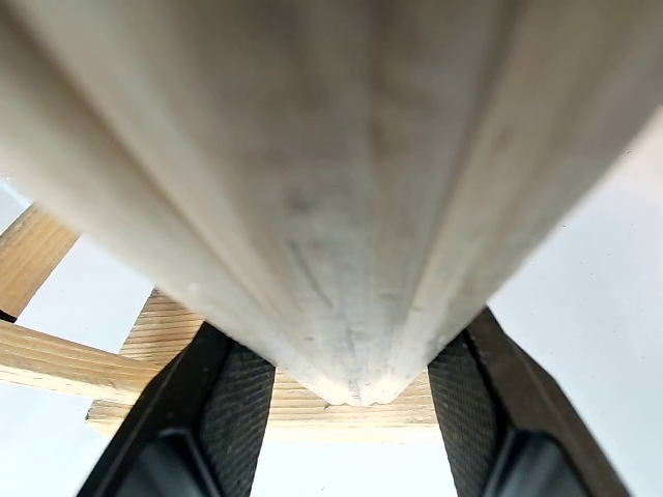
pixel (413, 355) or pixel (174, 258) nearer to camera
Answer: pixel (174, 258)
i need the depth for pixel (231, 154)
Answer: 1.5 inches
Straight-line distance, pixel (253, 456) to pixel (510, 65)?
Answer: 3.4 inches
